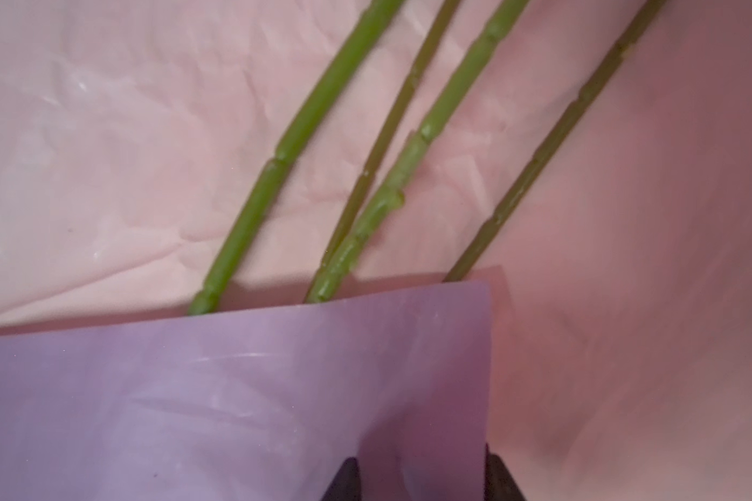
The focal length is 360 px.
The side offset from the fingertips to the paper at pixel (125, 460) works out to 0.075 metres to the left.
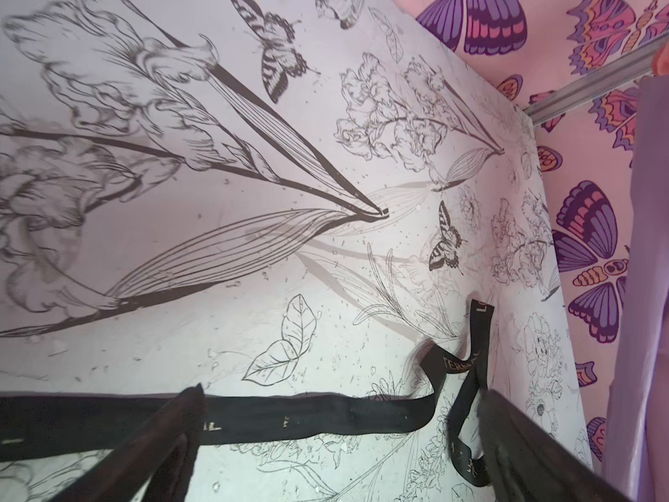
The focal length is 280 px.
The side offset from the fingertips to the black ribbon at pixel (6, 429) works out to 0.147 metres to the left.
